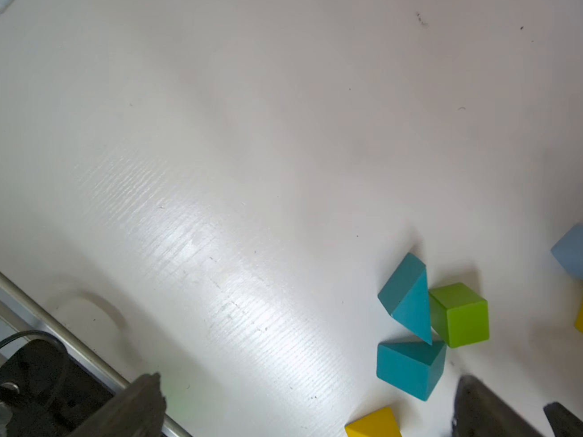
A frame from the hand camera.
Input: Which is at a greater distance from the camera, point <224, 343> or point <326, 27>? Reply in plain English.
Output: Depth comparison of point <224, 343> and point <326, 27>: the farther is point <224, 343>.
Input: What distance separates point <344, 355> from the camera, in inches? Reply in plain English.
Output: In camera coordinates, point <344, 355> has a depth of 9.3 in.
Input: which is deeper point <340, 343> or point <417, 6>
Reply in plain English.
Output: Ranking point <340, 343> and point <417, 6> by depth, the farther comes out as point <340, 343>.
